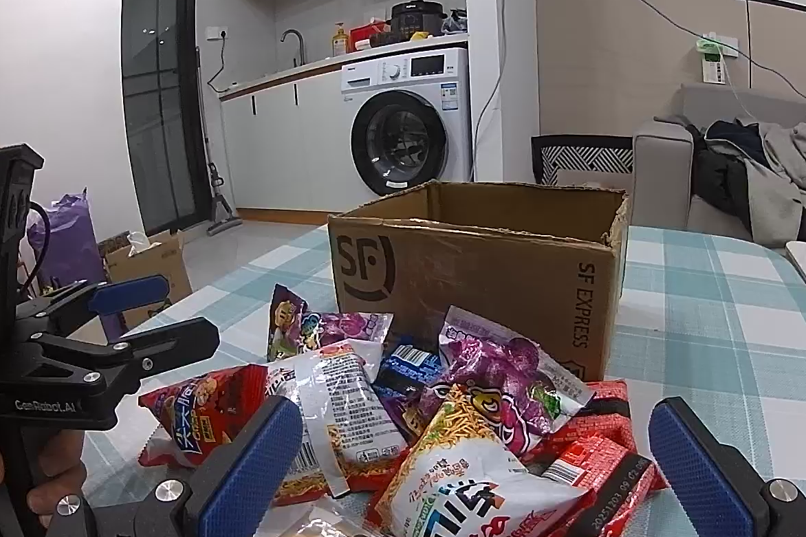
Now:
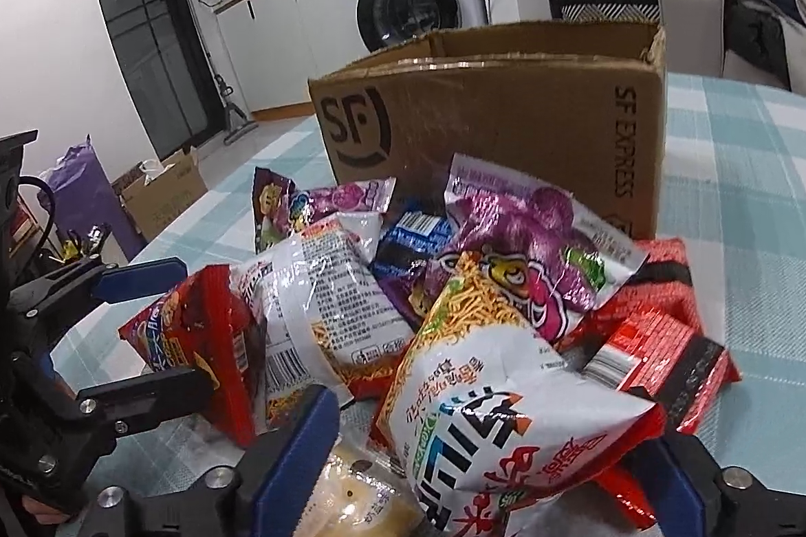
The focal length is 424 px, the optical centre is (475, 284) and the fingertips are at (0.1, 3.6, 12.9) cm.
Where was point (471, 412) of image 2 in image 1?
[461, 493]
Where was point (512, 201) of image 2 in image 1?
[492, 347]
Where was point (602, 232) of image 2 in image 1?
[560, 375]
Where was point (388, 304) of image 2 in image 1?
[387, 418]
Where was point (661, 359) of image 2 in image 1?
[601, 470]
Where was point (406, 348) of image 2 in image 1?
[403, 452]
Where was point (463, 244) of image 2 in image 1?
[453, 378]
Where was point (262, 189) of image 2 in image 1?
[278, 304]
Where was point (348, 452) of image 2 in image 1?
[347, 528]
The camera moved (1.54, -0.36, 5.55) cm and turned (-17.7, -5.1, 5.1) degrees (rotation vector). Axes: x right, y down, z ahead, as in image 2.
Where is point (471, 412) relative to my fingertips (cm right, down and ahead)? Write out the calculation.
Same point in image 1: (461, 493)
Lens distortion: too large to triangulate
Depth by eye ≈ 10.9 cm
Right of the camera = (x - centre x) × depth / focal length = (471 - 475) × 10.9 / 424 = -0.1 cm
Down from the camera = (y - centre y) × depth / focal length = (412 - 284) × 10.9 / 424 = 3.3 cm
Offset = (right, down, depth) - fingertips = (-0.1, 3.3, 10.9) - (0.1, 3.6, 12.9) = (-0.2, -0.3, -2.0) cm
Between the fingers? yes
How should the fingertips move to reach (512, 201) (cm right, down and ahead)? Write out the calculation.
Same point in image 1: (492, 347)
Lens distortion: small
With the camera's turn undone = (492, 347) rotated by (17.7, 5.1, -5.1) degrees = (530, 212)
Disparity in x = 530 - 512 = 18 px
Pixels from centre = 530 - 475 = 55 px
Depth = (focal length × move right - pixels from centre × move ahead) / disparity = (424 × 1.54 - 55 × 5.55) / 18 = (652.96 - 305.25) / 18 = 347.71 / 18 = 19.3 cm
Right of the camera = (x - centre x) × depth / focal length = (512 - 475) × 19.3 / 424 = 1.7 cm
Down from the camera = (y - centre y) × depth / focal length = (201 - 284) × 19.3 / 424 = -3.8 cm
Offset = (right, down, depth) - fingertips = (1.7, -3.8, 19.3) - (0.1, 3.6, 12.9) = (1.6, -7.4, 6.4) cm
Between the fingers? no
